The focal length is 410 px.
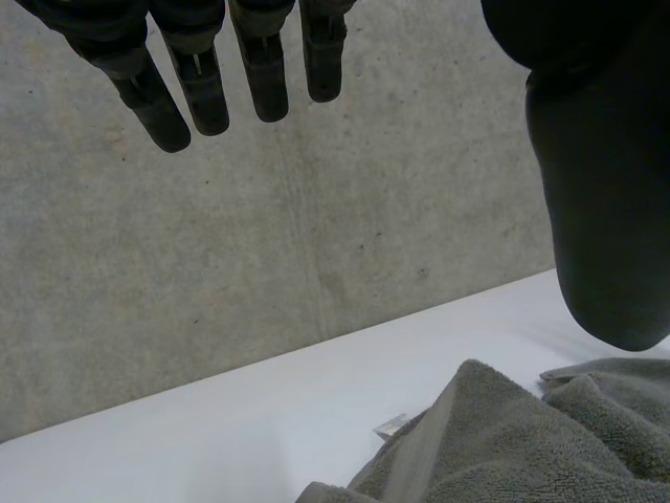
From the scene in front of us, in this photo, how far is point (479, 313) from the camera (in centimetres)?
73.9

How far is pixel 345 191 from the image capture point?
28.28 inches

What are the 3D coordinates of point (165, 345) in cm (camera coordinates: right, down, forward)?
(-27.7, 14.7, 66.7)

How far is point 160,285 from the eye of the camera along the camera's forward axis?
0.650 meters

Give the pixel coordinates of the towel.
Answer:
(503, 451)

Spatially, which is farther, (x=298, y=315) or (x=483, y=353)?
(x=298, y=315)

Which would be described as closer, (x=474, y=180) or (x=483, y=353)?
(x=483, y=353)

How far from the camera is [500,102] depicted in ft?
2.567

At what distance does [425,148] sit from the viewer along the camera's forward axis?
2.463ft

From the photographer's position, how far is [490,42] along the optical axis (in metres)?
0.756

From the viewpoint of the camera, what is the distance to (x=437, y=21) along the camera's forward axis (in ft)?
2.353

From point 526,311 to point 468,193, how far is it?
0.244m

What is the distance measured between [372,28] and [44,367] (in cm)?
74.8

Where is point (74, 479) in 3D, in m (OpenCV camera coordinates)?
(-0.317, 0.272, 0.494)

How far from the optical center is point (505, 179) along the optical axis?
81.4 cm

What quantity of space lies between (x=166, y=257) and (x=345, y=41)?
456mm

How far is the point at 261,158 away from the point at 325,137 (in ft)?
0.373
